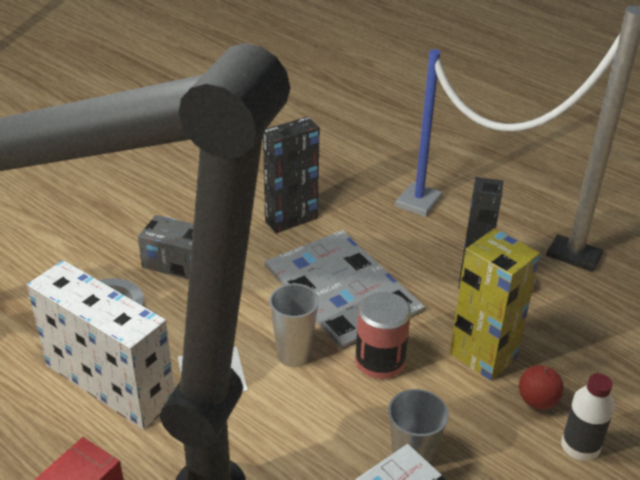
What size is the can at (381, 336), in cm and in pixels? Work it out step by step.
Real span ~ 12.6 cm
Endpoints: (379, 378), (385, 292)
Apparent span = sqrt((385 - 379)**2 + (378 - 292)**2) = 86 px
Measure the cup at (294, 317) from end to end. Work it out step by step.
Real span ~ 12.1 cm
Endpoints: (294, 284), (294, 366)
Apparent span = 366 - 284 = 82 px
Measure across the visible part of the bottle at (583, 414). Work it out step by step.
Real span ~ 5.0 cm
Endpoints: (570, 410), (609, 423)
Apparent span = sqrt((609 - 570)**2 + (423 - 410)**2) = 41 px
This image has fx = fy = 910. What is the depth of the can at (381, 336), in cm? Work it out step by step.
Depth = focal length * real span / apparent span = 910 * 12.6 / 86 = 133.3 cm
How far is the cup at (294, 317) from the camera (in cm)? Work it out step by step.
Depth = focal length * real span / apparent span = 910 * 12.1 / 82 = 134.3 cm
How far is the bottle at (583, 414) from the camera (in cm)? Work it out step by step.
Depth = focal length * real span / apparent span = 910 * 5.0 / 41 = 111.0 cm
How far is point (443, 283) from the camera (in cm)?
148.3
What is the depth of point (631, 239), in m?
1.582
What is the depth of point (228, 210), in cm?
81.1
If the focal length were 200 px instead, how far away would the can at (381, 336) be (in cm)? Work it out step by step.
Depth = focal length * real span / apparent span = 200 * 12.6 / 86 = 29.3 cm
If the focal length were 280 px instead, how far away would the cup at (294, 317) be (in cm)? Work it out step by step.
Depth = focal length * real span / apparent span = 280 * 12.1 / 82 = 41.3 cm
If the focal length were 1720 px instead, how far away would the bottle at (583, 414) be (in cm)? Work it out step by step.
Depth = focal length * real span / apparent span = 1720 * 5.0 / 41 = 209.8 cm
